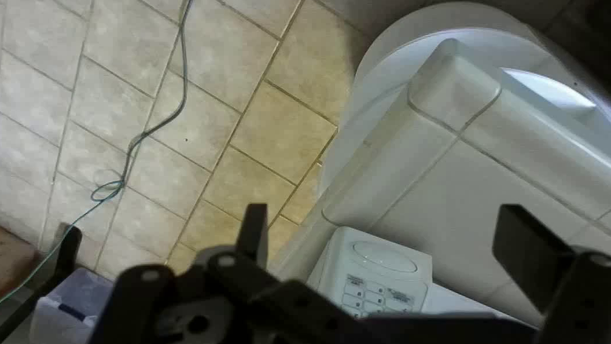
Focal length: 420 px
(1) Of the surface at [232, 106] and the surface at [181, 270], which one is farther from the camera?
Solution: The surface at [181, 270].
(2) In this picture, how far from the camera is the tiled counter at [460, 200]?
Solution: Around 42 cm.
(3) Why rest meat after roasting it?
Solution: Resting helps the meat keep more of its juices when it is cut.
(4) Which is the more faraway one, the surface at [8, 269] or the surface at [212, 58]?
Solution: The surface at [8, 269].
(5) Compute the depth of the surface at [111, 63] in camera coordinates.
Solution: Around 153 cm.
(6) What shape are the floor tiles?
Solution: Four-sided, roughly square
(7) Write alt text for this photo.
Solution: A black gripper hovers over a white tiled counter edge, with a tan tiled floor and a loose cable below.
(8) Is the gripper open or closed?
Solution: The gripper is open, with its two jaws spread apart.
